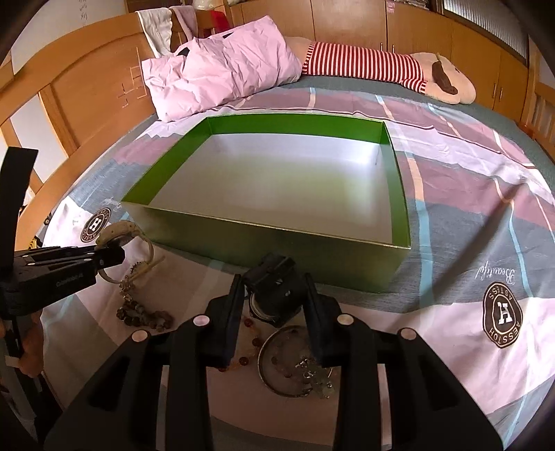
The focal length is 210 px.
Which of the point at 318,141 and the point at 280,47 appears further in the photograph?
the point at 280,47

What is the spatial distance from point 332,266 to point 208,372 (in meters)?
0.137

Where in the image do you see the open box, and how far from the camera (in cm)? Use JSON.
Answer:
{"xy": [274, 239], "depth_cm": 15.1}

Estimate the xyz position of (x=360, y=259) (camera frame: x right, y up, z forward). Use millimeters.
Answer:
(60, -23, 139)

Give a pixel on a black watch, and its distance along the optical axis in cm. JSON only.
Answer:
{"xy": [274, 295], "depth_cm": 9.9}

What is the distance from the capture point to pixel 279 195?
0.266 metres

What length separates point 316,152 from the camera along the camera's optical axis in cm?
30.0

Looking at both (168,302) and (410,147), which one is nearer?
(168,302)

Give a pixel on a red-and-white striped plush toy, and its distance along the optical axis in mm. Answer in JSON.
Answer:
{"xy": [364, 66], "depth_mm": 651}

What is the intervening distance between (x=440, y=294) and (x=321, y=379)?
0.129m

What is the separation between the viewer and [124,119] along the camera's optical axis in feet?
1.619

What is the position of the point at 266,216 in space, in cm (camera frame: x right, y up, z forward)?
(-0.9, 1.1, 24.7)

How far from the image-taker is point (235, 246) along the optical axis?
0.580 ft

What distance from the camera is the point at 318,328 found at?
73mm

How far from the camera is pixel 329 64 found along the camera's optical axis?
2.249 feet

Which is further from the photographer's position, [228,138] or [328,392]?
[228,138]

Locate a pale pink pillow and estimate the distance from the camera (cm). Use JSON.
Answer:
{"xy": [222, 76], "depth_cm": 50.7}

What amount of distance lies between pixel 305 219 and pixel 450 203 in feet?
0.698

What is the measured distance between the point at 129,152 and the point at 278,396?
0.601 metres

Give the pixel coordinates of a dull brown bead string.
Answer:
(144,314)

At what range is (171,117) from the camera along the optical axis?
51.9 centimetres

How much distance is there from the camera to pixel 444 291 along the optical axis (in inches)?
5.62

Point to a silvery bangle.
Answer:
(295, 364)
